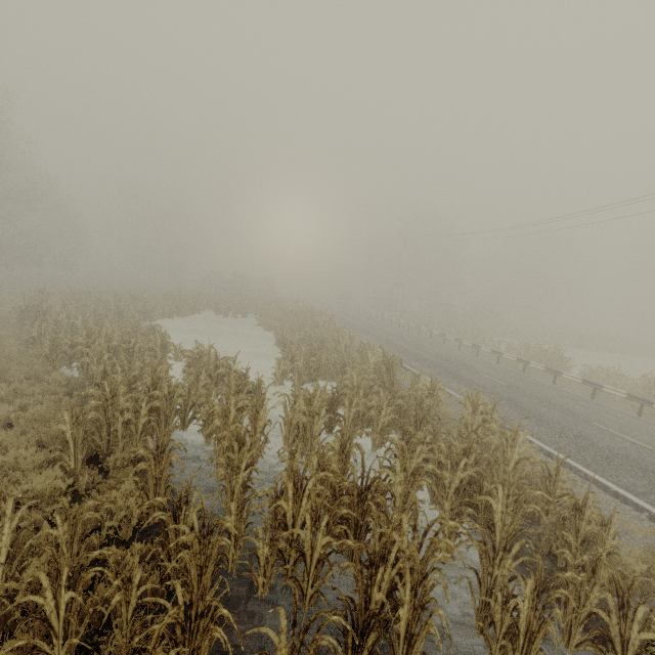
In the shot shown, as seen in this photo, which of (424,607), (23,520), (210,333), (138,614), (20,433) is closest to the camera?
(424,607)

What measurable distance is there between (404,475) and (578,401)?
43.1 feet

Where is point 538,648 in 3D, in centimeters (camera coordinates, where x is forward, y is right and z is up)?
(366, 236, -359)

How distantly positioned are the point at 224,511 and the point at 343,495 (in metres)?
2.51

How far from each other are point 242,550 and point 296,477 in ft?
5.02

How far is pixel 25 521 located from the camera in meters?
5.20

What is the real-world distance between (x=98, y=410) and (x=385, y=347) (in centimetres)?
1737

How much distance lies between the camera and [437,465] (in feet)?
22.8

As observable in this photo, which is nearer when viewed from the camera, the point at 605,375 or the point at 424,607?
the point at 424,607

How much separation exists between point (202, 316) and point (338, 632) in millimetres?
28648

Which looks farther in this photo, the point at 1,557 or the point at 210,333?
the point at 210,333

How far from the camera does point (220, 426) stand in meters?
6.74

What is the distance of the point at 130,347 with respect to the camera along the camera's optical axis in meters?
10.7

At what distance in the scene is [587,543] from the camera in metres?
5.40

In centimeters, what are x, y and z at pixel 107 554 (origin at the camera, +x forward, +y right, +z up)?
(482, -323, -334)

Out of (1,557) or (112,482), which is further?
(112,482)

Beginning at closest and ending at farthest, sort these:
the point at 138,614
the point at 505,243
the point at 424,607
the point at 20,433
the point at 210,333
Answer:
the point at 424,607 → the point at 138,614 → the point at 20,433 → the point at 210,333 → the point at 505,243

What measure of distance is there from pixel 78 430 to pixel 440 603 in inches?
277

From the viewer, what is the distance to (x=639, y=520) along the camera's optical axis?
700 cm

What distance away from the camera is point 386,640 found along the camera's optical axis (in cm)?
433
